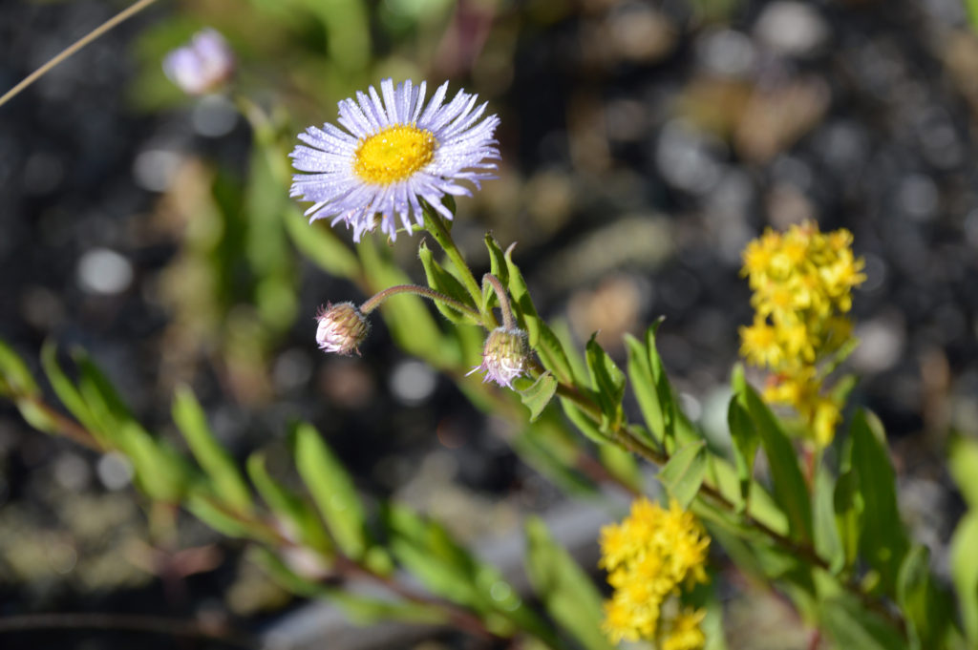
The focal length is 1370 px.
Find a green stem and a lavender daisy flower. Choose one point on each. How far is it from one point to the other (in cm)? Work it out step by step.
Green stem: pixel (727, 503), depth: about 21.7 cm
Lavender daisy flower: pixel (394, 157), depth: about 19.0 cm
Gap across the image: about 7.2 cm
Depth gap = 21.7 - 19.0 = 2.7 cm
Distance = sqrt(gap across the image^2 + depth gap^2) = sqrt(7.2^2 + 2.7^2) = 7.7 cm
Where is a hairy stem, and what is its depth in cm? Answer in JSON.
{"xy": [456, 260], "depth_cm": 18.7}
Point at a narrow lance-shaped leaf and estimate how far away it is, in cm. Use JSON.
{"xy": [878, 500], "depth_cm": 23.9}
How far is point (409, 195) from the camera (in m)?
0.187
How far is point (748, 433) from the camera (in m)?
0.216
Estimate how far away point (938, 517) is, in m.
0.331
